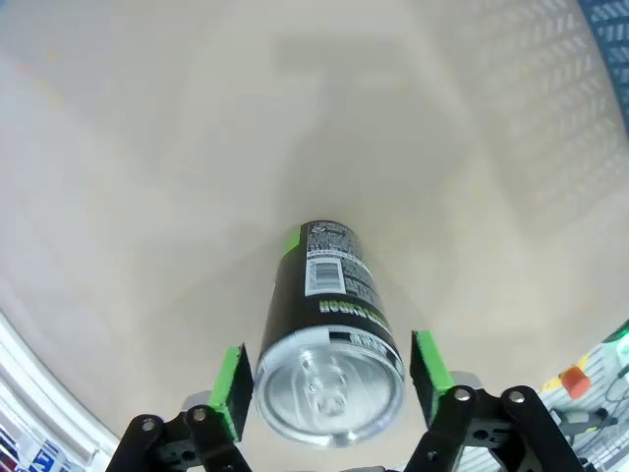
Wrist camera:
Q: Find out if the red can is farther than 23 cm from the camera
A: Can't see any red can.
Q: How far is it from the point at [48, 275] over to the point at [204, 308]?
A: 15.2 cm.
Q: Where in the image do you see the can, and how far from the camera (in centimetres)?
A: [329, 325], 11.7 cm
